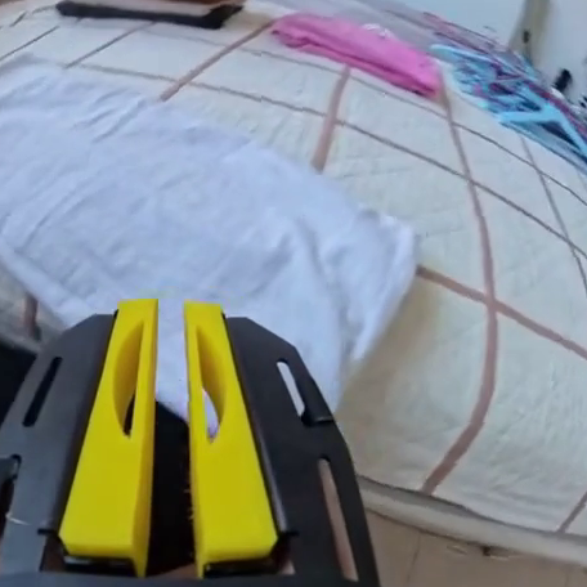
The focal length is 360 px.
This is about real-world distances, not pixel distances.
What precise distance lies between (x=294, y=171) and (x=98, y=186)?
16.2 cm

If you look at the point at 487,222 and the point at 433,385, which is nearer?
the point at 433,385

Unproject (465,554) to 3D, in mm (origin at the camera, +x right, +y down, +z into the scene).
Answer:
(500, 620, 749)

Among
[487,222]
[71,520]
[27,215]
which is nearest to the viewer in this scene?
[71,520]

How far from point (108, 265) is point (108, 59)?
405mm

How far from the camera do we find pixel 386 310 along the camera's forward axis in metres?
0.239

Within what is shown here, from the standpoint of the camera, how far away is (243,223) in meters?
0.265

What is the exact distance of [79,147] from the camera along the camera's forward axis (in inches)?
10.84

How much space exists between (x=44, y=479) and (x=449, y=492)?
1.052ft

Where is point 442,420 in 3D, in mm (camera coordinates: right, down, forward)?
(119, 90, 262)

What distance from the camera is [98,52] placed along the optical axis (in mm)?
449

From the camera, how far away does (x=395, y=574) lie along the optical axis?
0.673 m

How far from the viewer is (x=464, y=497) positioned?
0.276 m

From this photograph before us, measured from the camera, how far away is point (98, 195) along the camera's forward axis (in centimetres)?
25.2

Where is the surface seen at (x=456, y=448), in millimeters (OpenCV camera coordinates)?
(138, 115, 266)

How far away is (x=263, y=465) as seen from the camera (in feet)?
0.228

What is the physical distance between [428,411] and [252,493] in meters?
0.232

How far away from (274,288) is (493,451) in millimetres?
223

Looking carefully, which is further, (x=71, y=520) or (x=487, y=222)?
(x=487, y=222)

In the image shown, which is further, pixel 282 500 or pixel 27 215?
pixel 27 215

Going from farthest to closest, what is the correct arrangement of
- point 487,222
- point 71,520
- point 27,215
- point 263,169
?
point 487,222, point 263,169, point 27,215, point 71,520

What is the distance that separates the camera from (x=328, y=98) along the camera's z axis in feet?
1.528

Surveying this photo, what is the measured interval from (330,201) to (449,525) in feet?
1.061
